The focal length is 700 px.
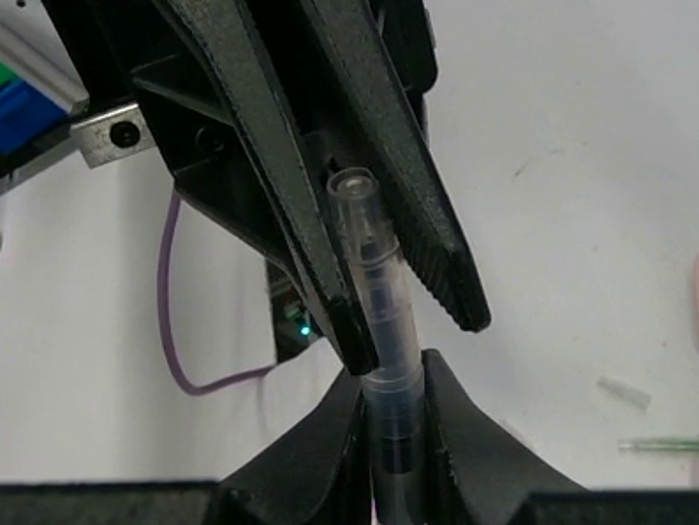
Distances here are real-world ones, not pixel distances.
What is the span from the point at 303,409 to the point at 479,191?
0.222 metres

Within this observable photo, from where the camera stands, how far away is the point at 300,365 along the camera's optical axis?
0.566m

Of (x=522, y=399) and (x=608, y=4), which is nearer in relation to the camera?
(x=522, y=399)

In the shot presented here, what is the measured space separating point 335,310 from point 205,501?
0.049 m

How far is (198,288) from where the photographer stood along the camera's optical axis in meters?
0.672

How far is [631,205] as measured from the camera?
47.7cm

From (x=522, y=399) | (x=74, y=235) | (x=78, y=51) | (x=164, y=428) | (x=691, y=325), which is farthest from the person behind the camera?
(x=74, y=235)

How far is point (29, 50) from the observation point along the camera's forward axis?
0.736 metres

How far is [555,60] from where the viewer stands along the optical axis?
1.876 feet

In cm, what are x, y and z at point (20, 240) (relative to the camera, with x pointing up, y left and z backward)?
(2.7, 40.1, -87.7)

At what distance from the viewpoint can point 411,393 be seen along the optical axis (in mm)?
104

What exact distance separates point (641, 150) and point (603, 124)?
0.041m

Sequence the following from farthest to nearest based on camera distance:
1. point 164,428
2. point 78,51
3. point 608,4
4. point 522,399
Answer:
point 164,428
point 608,4
point 522,399
point 78,51

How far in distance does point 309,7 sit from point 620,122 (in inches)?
18.79

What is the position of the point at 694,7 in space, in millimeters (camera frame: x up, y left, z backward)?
(201, -272, -522)

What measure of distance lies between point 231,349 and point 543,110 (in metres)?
0.335

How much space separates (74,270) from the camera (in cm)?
79.0

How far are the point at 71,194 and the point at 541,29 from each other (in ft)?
1.916

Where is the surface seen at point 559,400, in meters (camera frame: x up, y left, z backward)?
(-0.090, -0.137, -0.443)

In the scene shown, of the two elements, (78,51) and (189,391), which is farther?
(189,391)

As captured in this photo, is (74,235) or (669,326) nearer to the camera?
(669,326)

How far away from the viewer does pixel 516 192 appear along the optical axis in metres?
0.534

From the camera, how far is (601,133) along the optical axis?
51.7 centimetres
